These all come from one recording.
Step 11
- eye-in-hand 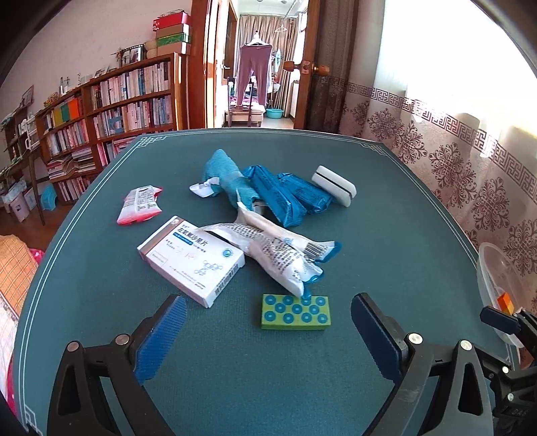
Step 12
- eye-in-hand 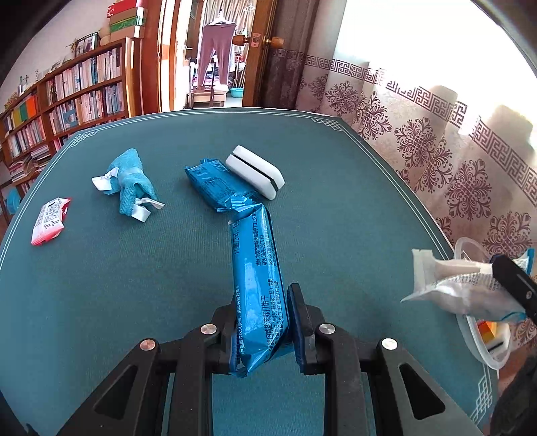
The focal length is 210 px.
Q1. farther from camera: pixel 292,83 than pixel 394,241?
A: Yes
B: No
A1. A

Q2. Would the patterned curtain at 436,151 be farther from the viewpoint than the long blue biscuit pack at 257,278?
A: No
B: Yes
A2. B

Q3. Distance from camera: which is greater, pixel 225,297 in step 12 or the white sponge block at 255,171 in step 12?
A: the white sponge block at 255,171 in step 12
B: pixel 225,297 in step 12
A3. A

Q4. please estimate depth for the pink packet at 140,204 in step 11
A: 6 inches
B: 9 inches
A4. B

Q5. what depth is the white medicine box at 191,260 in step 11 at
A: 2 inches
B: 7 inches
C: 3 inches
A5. B

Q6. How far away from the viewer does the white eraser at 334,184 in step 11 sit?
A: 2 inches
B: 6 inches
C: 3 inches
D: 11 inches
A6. D

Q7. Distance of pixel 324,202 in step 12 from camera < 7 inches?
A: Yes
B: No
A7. B

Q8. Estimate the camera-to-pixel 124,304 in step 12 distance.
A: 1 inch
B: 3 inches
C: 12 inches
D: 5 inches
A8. D

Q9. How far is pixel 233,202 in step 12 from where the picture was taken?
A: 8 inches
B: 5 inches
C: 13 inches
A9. B

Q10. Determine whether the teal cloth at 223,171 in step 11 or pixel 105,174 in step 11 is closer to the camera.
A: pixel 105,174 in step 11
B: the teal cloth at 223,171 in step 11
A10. B

